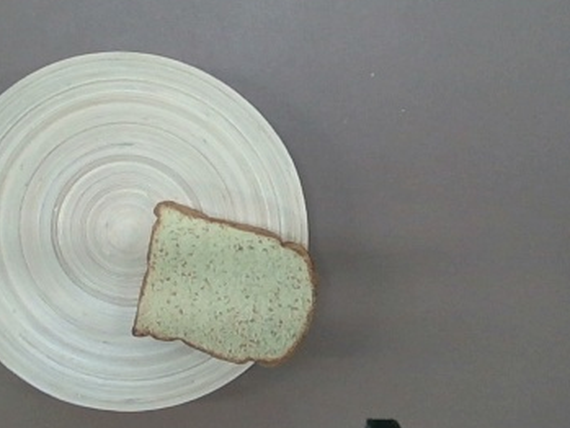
[request] Please report the distance between the lens and the spot at <129, 191>.
[reply] 53.0 cm.
[request] depth from camera for the spot at <262, 376>
[reply] 57.5 cm.
[request] What's the depth to the spot at <93, 142>?
[reply] 51.3 cm.
[request] Under 40 cm from the camera, the spot at <417, 280>? Answer yes or no.
[reply] No.
[request] Give me the depth of the spot at <144, 386>.
[reply] 53.7 cm.
[request] The spot at <208, 5> — depth?
[reply] 51.6 cm.
